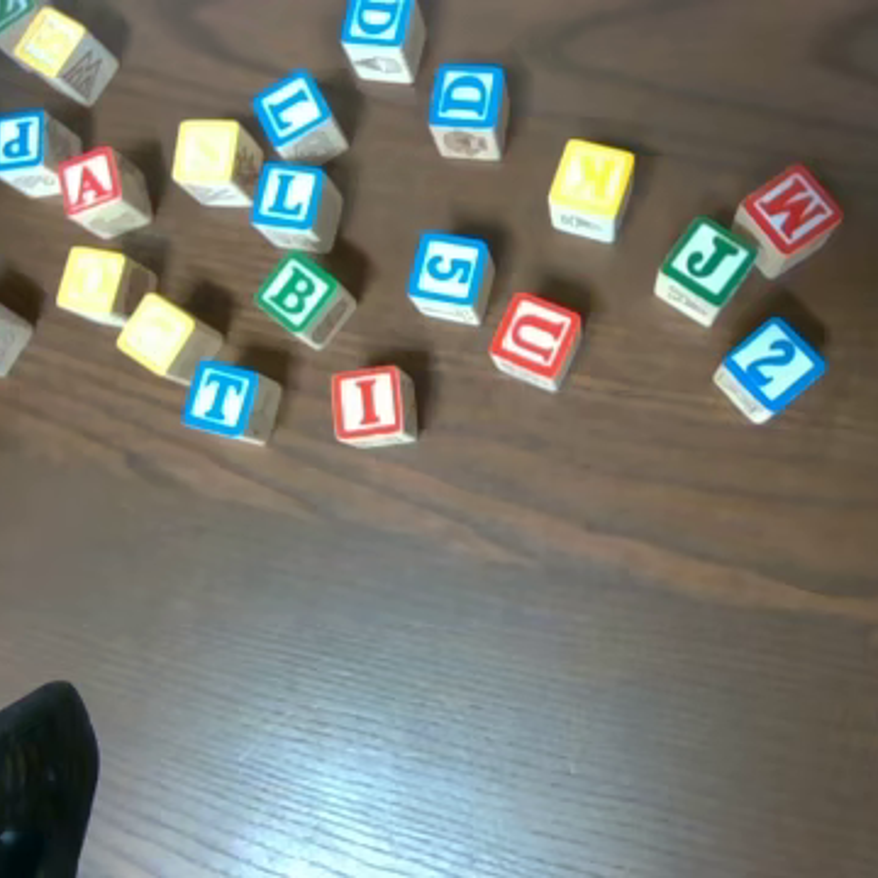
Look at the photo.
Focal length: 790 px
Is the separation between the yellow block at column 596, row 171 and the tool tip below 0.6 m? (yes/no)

yes

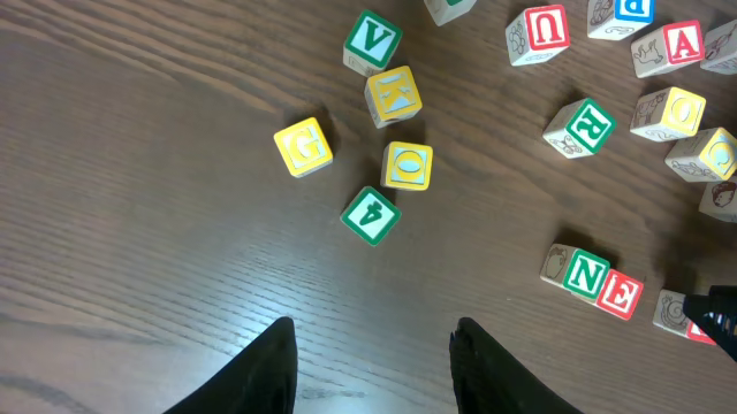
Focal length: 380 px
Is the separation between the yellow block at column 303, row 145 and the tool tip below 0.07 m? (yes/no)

no

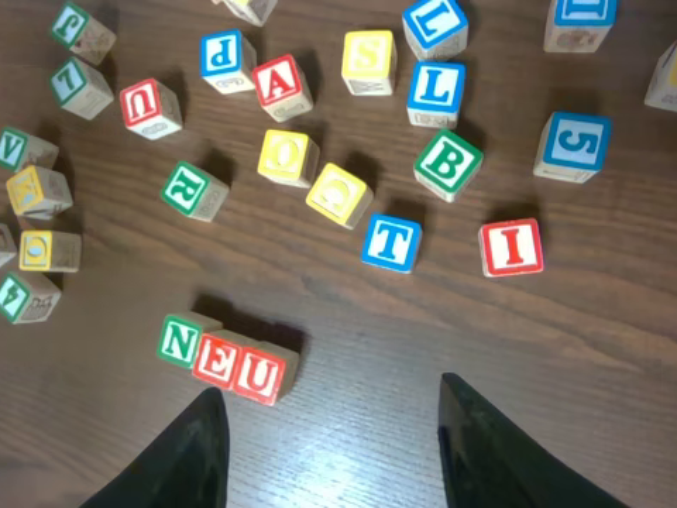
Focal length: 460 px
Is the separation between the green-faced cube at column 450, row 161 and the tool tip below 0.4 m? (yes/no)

yes

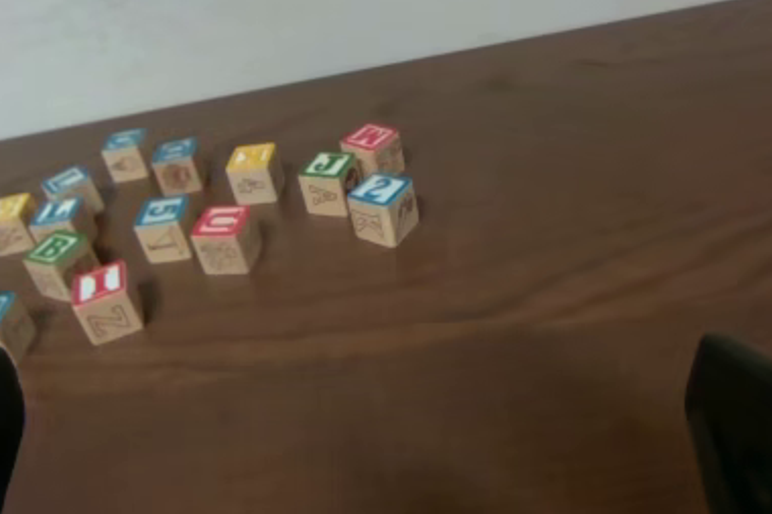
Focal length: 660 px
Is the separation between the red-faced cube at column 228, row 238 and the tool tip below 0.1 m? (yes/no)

no

